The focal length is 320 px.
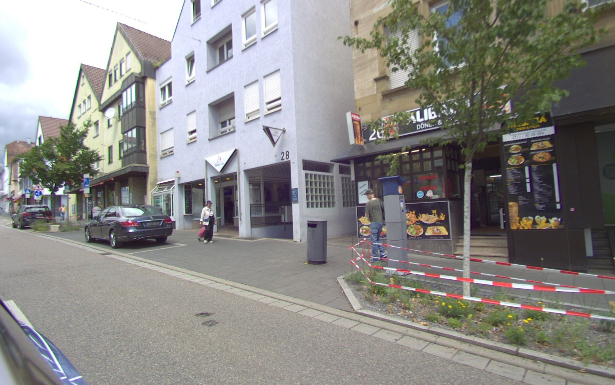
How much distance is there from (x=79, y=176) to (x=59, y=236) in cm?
528

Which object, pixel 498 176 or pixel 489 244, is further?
pixel 498 176

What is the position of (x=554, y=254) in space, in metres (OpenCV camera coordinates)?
(5.07, 1.23, 6.43)

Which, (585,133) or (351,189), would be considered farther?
(351,189)

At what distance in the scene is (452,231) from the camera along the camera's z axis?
303 inches

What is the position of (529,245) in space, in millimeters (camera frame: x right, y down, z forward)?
(4766, 1107, 6721)

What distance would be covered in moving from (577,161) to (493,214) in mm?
5447

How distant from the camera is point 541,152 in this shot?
6.61 m

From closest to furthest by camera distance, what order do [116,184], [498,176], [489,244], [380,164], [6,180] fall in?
[489,244]
[380,164]
[498,176]
[116,184]
[6,180]

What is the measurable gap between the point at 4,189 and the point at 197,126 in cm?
9294

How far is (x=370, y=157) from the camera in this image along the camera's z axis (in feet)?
30.4

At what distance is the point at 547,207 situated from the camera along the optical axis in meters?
6.52

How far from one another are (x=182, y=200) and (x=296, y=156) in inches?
346

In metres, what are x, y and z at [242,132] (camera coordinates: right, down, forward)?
(-2.51, -2.38, 13.33)

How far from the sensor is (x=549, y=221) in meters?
6.39

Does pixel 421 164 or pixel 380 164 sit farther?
pixel 380 164

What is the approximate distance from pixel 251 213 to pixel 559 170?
406 inches

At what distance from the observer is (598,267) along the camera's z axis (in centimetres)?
630

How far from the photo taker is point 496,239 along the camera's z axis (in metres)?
7.57

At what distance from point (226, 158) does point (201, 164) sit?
7.35 feet

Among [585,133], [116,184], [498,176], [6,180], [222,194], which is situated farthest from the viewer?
[6,180]

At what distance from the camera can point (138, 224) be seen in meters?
10.8

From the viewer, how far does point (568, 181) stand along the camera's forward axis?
633 cm
